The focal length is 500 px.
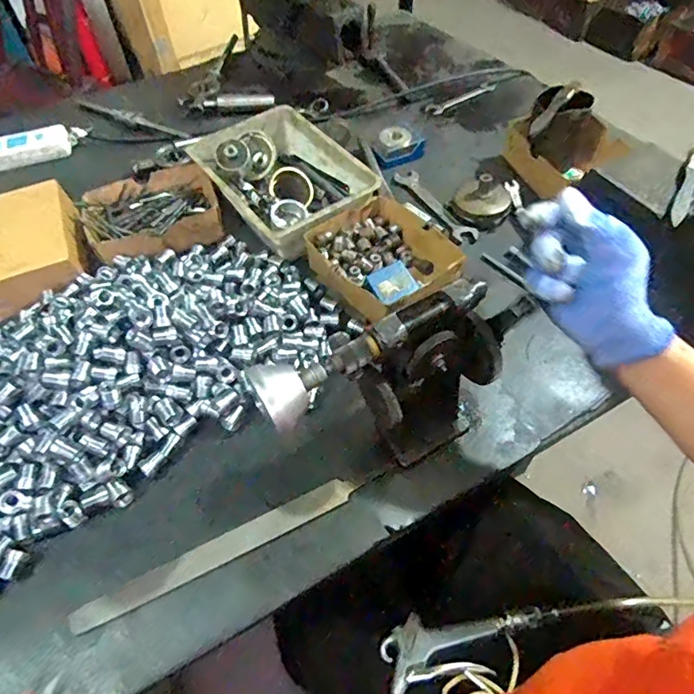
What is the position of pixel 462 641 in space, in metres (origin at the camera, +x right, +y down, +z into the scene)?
(0.116, 0.295, 0.498)

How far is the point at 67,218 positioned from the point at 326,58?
586 mm

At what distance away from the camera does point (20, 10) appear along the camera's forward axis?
59.85 inches

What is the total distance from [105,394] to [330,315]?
0.831ft

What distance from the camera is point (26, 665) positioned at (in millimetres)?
396

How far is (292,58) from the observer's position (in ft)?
3.154

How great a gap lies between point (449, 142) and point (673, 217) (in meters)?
0.381

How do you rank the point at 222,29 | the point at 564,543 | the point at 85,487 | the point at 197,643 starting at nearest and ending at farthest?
the point at 197,643 < the point at 85,487 < the point at 564,543 < the point at 222,29

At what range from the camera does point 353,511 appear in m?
0.460

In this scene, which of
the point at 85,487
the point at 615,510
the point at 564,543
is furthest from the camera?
the point at 615,510

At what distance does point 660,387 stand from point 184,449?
42.4 cm

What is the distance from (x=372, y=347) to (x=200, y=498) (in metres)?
0.245

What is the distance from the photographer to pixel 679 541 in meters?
1.002

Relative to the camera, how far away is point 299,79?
38.67 inches

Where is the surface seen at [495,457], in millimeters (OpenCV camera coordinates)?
(149, 111, 496)

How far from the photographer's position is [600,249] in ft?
1.153

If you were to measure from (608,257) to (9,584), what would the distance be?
1.801 ft

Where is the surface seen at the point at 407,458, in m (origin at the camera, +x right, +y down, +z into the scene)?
(0.060, 0.110, 0.489)

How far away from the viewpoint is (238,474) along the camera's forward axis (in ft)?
1.620

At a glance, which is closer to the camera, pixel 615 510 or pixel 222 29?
pixel 615 510

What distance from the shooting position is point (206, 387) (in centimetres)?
51.9

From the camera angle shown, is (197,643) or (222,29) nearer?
(197,643)

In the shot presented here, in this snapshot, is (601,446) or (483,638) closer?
(483,638)
